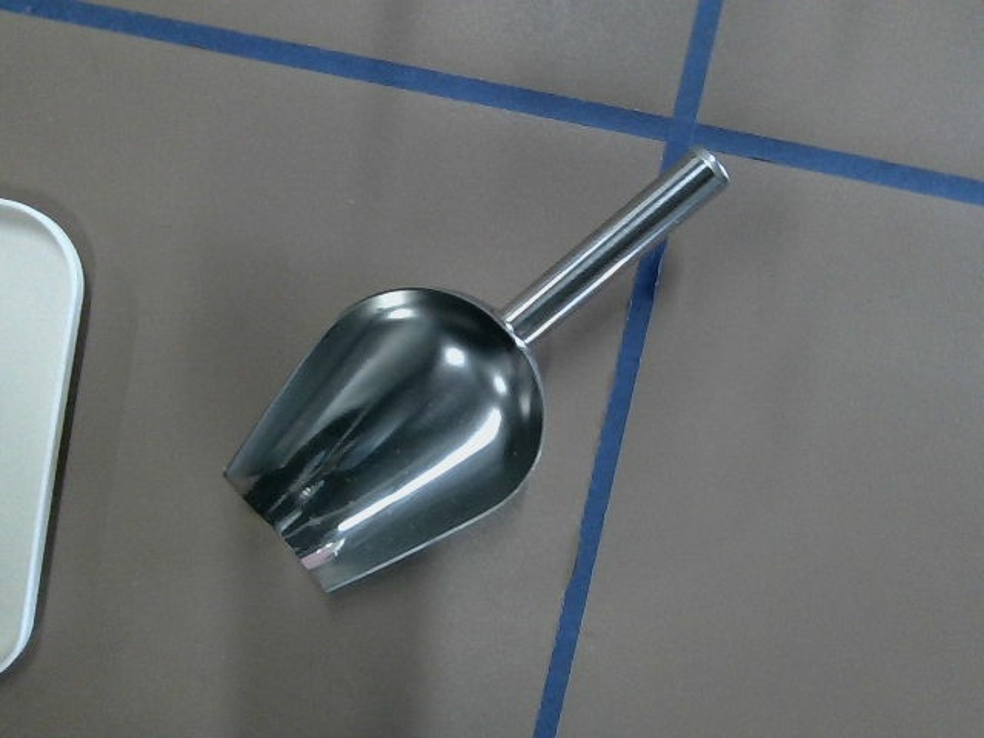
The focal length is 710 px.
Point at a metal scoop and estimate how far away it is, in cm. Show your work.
Position in the image: (402, 431)
Endpoints: (281, 534), (708, 154)
Size in pixels = √((708 - 281)² + (534 - 154)²) = 572 px
Real size ≈ 22.8 cm
Distance = focal length · real size / size in pixels = 710 · 22.8 / 572 = 28.3 cm
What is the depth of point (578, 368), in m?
0.311
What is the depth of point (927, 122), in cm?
29.7
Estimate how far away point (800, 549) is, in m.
0.315
